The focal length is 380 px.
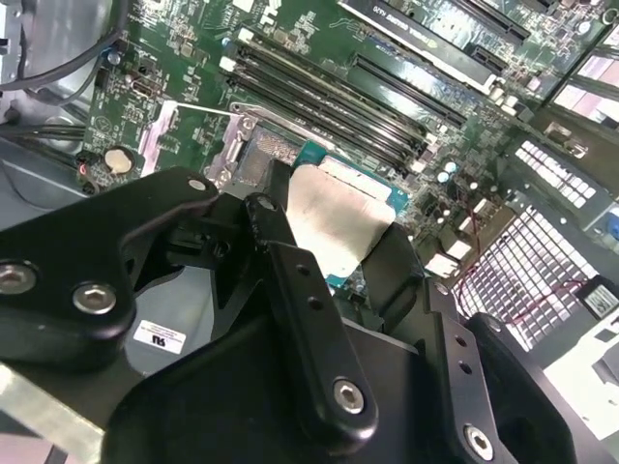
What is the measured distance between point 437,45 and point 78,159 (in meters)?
0.257

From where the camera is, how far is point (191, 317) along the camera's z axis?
0.883 ft

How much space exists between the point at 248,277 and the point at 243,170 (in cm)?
20.9

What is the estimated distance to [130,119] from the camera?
0.928 feet

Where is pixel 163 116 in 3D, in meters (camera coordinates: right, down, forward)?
(-0.088, -0.069, 0.232)

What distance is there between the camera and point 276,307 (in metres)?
0.079

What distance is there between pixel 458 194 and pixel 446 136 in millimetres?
48

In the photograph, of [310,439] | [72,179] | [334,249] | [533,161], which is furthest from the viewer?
[72,179]

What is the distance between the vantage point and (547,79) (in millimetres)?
258

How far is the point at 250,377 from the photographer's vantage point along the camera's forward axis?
2.62 inches

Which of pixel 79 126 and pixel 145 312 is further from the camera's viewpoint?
pixel 79 126

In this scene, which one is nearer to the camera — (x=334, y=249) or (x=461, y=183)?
(x=334, y=249)

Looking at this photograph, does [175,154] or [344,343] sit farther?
[175,154]

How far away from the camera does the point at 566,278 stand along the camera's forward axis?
21.0 cm

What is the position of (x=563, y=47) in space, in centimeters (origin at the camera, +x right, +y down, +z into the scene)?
(16.7, -11.9, 24.8)

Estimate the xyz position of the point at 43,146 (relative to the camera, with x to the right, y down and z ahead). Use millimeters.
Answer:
(-218, -68, 311)

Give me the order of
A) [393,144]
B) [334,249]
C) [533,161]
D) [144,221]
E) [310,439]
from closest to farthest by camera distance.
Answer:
[310,439] → [144,221] → [334,249] → [533,161] → [393,144]

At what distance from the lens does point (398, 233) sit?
0.479ft

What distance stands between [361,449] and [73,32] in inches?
12.51

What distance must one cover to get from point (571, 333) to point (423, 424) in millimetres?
155

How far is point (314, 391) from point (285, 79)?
240mm

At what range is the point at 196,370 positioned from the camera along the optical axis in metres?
0.063

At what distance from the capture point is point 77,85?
0.284 meters
